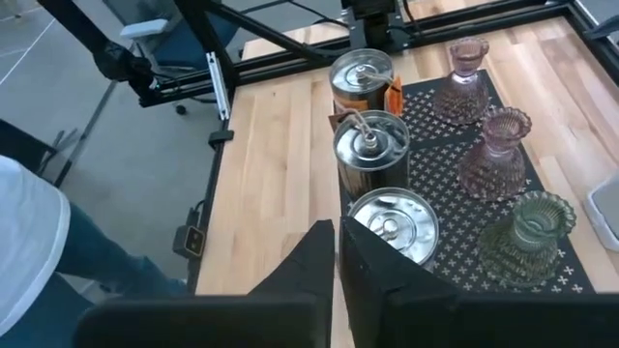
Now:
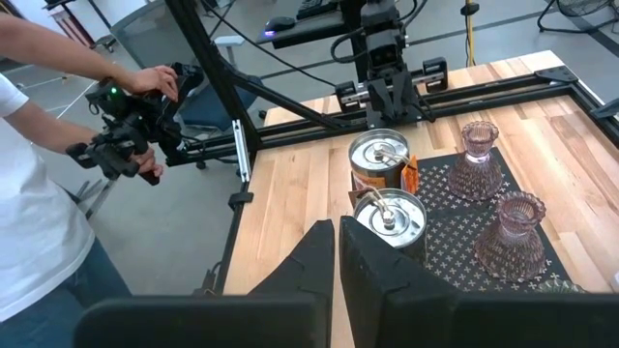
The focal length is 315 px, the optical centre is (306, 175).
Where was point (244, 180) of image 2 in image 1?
[223, 118]
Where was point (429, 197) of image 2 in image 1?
[414, 123]
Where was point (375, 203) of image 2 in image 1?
[357, 127]
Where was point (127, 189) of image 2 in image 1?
[104, 138]
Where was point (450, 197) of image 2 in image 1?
[434, 122]
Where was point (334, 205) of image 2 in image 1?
[317, 141]
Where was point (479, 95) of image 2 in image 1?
[470, 19]
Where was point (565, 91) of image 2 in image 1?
[560, 11]
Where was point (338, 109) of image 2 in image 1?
[320, 39]
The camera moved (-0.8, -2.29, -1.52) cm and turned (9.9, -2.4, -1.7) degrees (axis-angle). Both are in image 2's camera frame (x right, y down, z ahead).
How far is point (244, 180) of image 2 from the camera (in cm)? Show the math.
Match in image 1: (223, 118)
Lens distortion: small
Without the rotation = (223, 118) rotated by (-9.9, 2.4, 1.7) degrees = (239, 171)
Shift in y = 171 - 180 = -9 px, too small to triangulate
Depth ≈ 77.8 cm
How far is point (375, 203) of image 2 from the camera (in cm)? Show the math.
Match in image 1: (357, 127)
Lens distortion: small
Without the rotation = (357, 127) rotated by (-9.9, 2.4, 1.7) degrees = (371, 183)
Shift in y = 183 - 203 = -20 px
Pixels from centre = 183 - 175 = 8 px
Depth = (focal length · move down - pixels from centre · move ahead) / shift = (315 · (-2.29) - 8 · (-1.52)) / (-20) = (-721.35 - (-12.16)) / (-20) = -709.19 / (-20) = 35.5 cm
